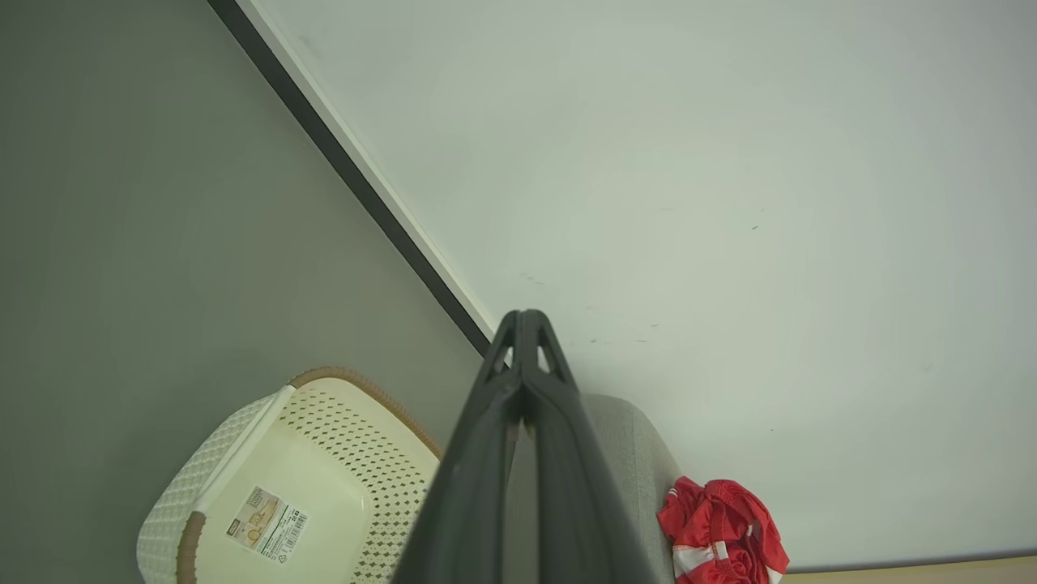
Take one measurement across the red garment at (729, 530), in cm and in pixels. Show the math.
Real size: about 17.1 cm
Endpoints: (663, 530), (776, 530)
Size in the image = 776 - 663 = 113 px
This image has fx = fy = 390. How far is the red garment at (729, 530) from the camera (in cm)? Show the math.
Depth = focal length * real size / size in the image = 390 * 17.1 / 113 = 59.0 cm
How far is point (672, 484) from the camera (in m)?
0.678
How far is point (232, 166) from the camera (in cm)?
50.3
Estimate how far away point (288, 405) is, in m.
0.425
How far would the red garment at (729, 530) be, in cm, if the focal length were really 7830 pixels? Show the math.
Depth = focal length * real size / size in the image = 7830 * 17.1 / 113 = 1184.9 cm
